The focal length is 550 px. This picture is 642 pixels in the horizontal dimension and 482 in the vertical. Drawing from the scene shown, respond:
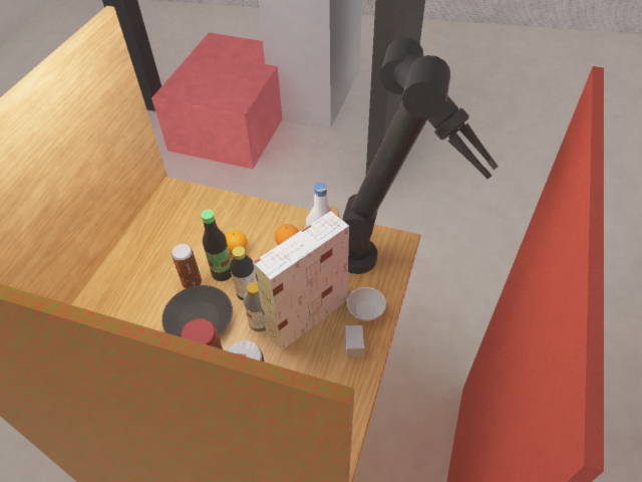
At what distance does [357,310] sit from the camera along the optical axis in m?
1.392

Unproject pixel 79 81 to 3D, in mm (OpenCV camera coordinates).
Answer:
(-556, -366, 1267)

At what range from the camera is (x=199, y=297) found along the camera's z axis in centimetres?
142.2

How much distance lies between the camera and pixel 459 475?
1604 mm

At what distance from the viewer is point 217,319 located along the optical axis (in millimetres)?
1383

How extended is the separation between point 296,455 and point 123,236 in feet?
3.237

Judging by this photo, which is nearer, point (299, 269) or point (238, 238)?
point (299, 269)

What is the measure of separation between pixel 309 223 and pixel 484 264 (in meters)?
1.449

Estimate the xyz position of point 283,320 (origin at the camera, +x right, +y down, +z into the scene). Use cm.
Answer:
(-8.5, 18.0, 124.4)

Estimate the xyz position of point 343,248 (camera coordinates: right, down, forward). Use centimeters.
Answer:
(5.1, 1.7, 123.7)

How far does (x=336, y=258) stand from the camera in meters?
1.242

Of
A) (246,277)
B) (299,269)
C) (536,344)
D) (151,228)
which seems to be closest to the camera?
(536,344)

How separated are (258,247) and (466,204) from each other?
1.562 meters

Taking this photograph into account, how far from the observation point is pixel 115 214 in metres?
1.522

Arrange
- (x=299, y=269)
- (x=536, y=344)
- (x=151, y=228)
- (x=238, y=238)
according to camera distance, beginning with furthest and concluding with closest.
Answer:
(x=151, y=228) > (x=238, y=238) > (x=299, y=269) > (x=536, y=344)

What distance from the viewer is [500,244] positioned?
8.574ft

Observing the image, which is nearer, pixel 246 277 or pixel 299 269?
pixel 299 269

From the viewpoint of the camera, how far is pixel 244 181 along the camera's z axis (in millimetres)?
2929

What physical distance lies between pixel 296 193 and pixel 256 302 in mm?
1632

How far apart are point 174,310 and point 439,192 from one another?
5.932 ft

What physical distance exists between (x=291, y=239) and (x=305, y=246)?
36 mm

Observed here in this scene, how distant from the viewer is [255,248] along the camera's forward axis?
1.535 m
